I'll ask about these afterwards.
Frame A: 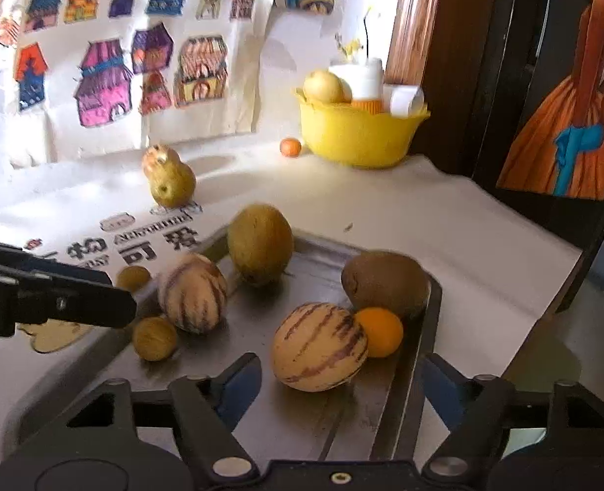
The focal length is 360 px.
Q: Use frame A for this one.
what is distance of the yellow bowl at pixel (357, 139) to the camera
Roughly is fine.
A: 50 centimeters
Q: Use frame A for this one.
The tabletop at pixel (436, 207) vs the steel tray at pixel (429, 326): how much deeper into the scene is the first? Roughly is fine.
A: 22 centimeters
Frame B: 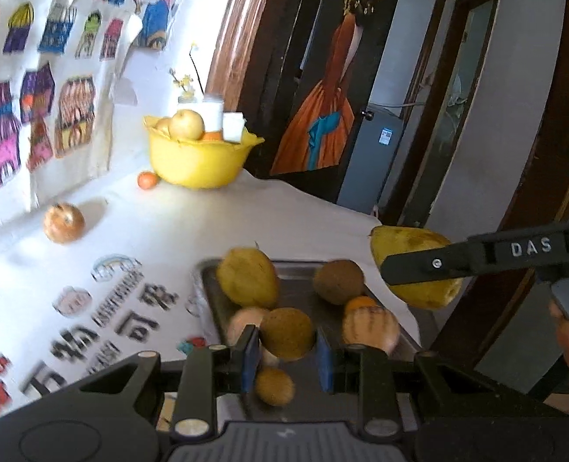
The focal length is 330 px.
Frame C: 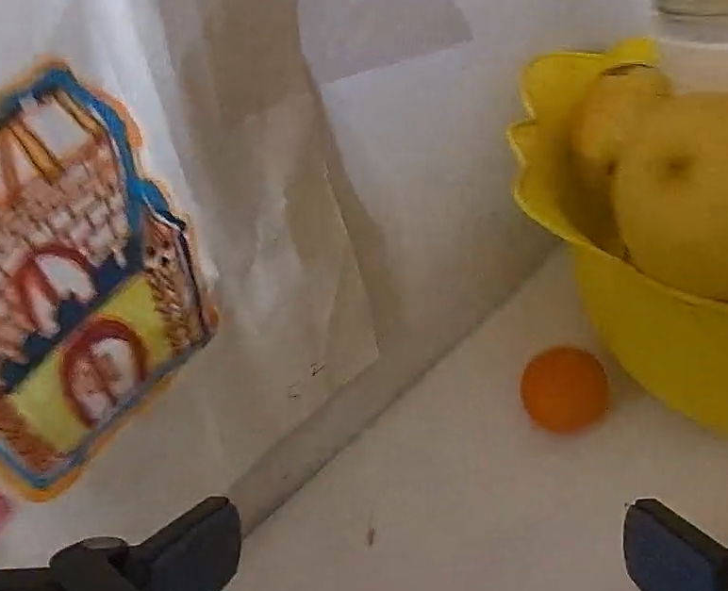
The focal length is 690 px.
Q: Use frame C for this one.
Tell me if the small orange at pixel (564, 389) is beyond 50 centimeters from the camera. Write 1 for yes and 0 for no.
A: 0
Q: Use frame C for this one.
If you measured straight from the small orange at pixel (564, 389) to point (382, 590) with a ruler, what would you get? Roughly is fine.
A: 10 centimeters
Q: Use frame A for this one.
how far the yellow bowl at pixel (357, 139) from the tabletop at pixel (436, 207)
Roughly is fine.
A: 14 centimeters
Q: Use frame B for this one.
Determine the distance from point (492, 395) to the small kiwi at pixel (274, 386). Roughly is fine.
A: 18 centimeters
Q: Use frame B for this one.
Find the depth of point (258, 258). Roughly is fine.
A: 31 centimeters
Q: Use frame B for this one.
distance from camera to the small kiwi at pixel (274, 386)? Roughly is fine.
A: 21 centimeters
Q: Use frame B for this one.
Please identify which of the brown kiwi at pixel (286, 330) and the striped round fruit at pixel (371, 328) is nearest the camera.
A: the brown kiwi
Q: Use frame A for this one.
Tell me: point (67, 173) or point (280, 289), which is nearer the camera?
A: point (280, 289)
